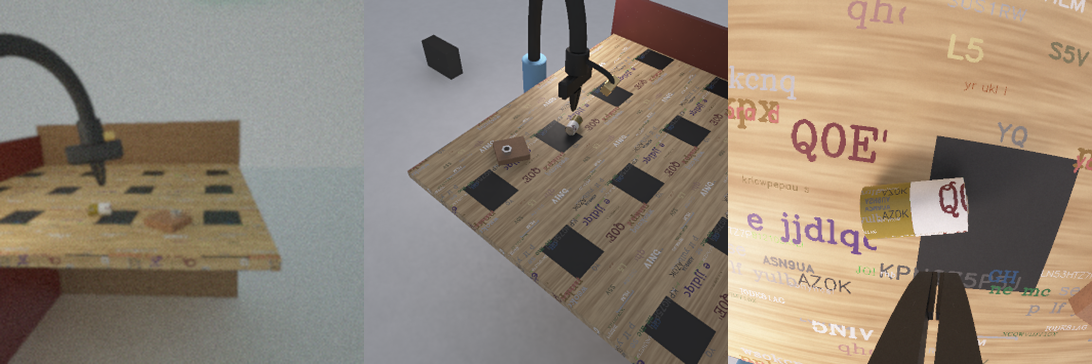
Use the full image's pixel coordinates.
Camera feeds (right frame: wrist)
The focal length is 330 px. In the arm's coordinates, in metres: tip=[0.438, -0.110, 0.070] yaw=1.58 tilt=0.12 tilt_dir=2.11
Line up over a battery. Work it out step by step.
Battery: at (914, 208)
Where the gripper would land: (937, 218)
Offset right in the image ≈ -0.013 m
Offset up in the image ≈ 0.005 m
Image right, in the arm's axes = (cos(yaw), sin(yaw)) = (cos(1.58), sin(1.58)) = (-0.009, 1.000)
Image up, in the arm's axes = (-sin(yaw), cos(yaw)) = (-1.000, -0.009)
Move = offset right × image right + offset up × image up = -0.013 × (-0.009, 1.000) + 0.005 × (-1.000, -0.009) = (-0.005, -0.013) m
New position = tip + move = (0.438, -0.110) + (-0.005, -0.013) = (0.433, -0.123) m
Distance to move = √((-0.005)² + (-0.013)²) = 0.014 m
Already lined up (within 0.02 m)? 0.014 < 0.02, so yes
